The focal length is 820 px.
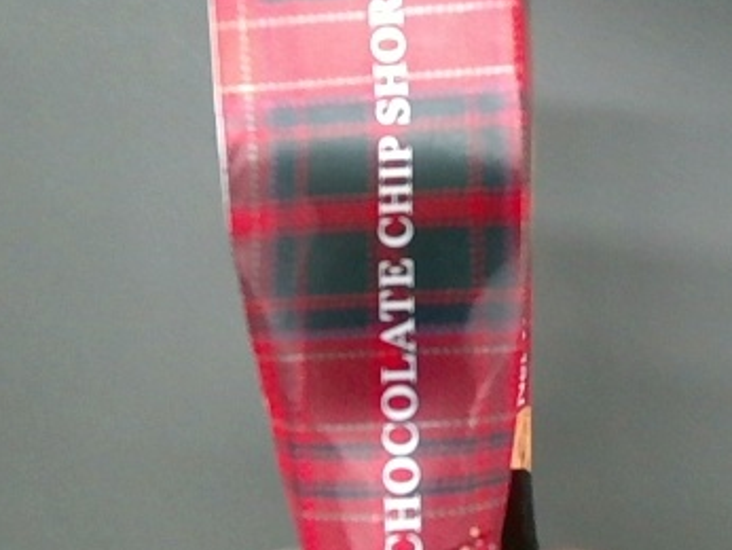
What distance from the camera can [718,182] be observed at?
36.1 centimetres

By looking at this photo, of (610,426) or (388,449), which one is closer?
(388,449)

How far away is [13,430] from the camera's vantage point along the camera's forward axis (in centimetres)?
43.3

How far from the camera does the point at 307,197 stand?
0.091m

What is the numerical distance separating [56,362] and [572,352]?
249mm

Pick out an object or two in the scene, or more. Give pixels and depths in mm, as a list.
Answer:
- red cookie box (379, 206): 90 mm

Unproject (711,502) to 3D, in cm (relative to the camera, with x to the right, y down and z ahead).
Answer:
(16.8, 11.1, 38.4)

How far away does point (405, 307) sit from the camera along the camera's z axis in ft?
0.299

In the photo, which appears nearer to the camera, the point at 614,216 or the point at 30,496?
the point at 614,216

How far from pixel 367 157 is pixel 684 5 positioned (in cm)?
32.1

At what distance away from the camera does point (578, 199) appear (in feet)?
1.220

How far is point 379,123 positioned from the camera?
89 mm

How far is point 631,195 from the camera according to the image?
1.206 ft

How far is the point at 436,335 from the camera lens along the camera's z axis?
9.1 cm

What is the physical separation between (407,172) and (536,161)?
299mm

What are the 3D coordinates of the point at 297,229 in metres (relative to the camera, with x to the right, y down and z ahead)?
(-0.007, -0.005, 0.092)

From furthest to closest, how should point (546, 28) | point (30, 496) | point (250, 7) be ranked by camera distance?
point (30, 496) > point (546, 28) > point (250, 7)
